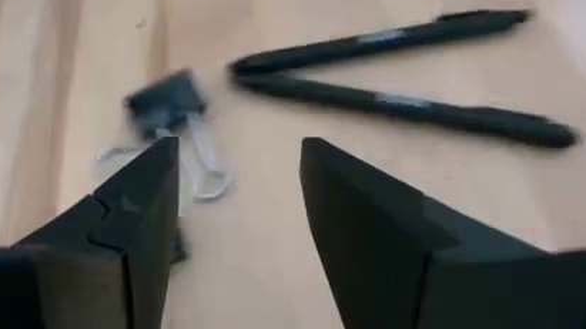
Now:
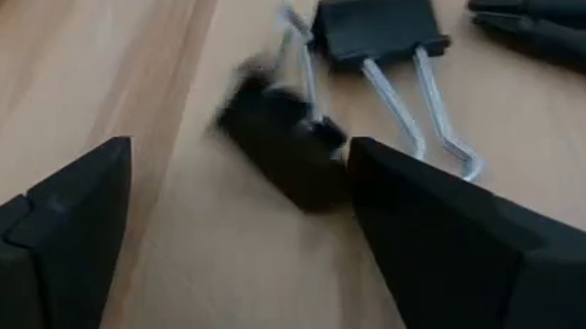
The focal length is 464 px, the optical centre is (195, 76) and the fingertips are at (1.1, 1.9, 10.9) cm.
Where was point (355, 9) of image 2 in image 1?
[148, 95]
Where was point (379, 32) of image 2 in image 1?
[164, 107]
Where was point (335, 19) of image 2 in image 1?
[138, 105]
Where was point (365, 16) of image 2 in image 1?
[155, 98]
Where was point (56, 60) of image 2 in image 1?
out of view
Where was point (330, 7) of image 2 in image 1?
[134, 98]
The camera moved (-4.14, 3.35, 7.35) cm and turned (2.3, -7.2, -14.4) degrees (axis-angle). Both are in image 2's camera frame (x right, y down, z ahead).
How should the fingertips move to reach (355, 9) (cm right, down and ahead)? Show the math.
Same point in image 1: (148, 95)
Lens distortion: small
Without the rotation = (148, 95) rotated by (-2.3, 7.2, 14.4) degrees = (200, 108)
Disparity in x = 200 − 355 = -155 px
Pixels from centre = 200 − 195 = 5 px
Depth = (focal length × move right − pixels from centre × move ahead) / disparity = (464 × (-4.14) − 5 × 7.35) / (-155) = (-1920.96 − 36.75) / (-155) = -1957.71 / (-155) = 12.6 cm
Right of the camera = (x − centre x) × depth / focal length = (355 − 195) × 12.6 / 464 = 4.3 cm
Down from the camera = (y − centre y) × depth / focal length = (9 − 76) × 12.6 / 464 = -1.8 cm
Offset = (right, down, depth) − fingertips = (4.3, -1.8, 12.6) − (1.1, 1.9, 10.9) = (3.2, -3.7, 1.7) cm
Between the fingers? no
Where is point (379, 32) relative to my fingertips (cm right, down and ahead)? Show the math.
Same point in image 1: (164, 107)
Lens distortion: small
Without the rotation = (164, 107) rotated by (-2.3, 7.2, 14.4) degrees = (213, 124)
Disparity in x = 213 − 379 = -166 px
Pixels from centre = 213 − 195 = 18 px
Depth = (focal length × move right − pixels from centre × move ahead) / disparity = (464 × (-4.14) − 18 × 7.35) / (-166) = (-1920.96 − 132.3) / (-166) = -2053.26 / (-166) = 12.4 cm
Right of the camera = (x − centre x) × depth / focal length = (379 − 195) × 12.4 / 464 = 4.9 cm
Down from the camera = (y − centre y) × depth / focal length = (32 − 76) × 12.4 / 464 = -1.2 cm
Offset = (right, down, depth) − fingertips = (4.9, -1.2, 12.4) − (1.1, 1.9, 10.9) = (3.8, -3.1, 1.5) cm
Between the fingers? no
